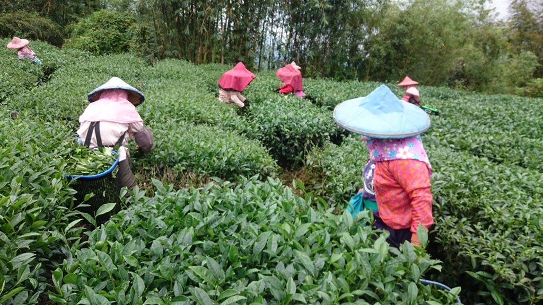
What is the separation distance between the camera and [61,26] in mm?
15195

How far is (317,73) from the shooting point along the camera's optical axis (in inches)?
464

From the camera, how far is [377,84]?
10125 mm

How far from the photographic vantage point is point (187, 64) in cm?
891

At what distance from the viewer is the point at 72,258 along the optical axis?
1.33m

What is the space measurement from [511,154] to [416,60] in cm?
1047

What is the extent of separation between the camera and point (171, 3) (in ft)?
31.8

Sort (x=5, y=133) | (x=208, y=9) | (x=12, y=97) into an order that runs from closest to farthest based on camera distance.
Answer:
(x=5, y=133)
(x=12, y=97)
(x=208, y=9)

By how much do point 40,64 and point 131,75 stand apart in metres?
2.00

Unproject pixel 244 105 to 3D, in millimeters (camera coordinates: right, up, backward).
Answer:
(-477, 828, -5758)

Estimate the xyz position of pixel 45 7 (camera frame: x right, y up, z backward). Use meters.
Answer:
(-10.13, 6.53, -14.81)

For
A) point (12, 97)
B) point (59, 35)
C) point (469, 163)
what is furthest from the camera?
point (59, 35)

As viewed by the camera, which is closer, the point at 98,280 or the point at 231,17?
the point at 98,280

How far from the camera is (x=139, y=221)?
1547 mm

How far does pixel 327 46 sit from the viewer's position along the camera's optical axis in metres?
11.9

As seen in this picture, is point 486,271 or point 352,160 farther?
point 352,160

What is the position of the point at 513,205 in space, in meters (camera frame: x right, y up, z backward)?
(1.64, -0.36, -2.24)

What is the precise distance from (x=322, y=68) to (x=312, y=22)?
6.08 ft

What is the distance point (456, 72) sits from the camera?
54.1ft

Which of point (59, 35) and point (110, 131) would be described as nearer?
point (110, 131)

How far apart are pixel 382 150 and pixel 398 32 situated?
38.0 feet

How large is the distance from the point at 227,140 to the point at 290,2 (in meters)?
8.56

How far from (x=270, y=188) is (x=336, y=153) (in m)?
1.88
